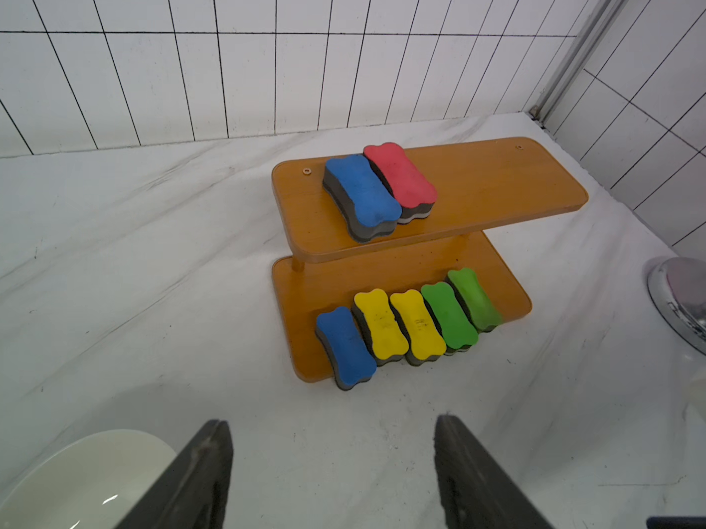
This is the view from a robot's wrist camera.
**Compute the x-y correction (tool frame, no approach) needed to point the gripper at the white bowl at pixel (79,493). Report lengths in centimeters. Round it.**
17 centimetres left and 17 centimetres down

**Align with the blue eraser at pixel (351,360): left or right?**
Right

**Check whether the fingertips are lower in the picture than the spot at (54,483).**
No

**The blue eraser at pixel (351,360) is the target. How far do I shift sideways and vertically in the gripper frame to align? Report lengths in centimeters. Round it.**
3 centimetres right and 14 centimetres down

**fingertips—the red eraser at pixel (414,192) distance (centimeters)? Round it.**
20 centimetres

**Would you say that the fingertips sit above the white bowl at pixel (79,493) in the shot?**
Yes

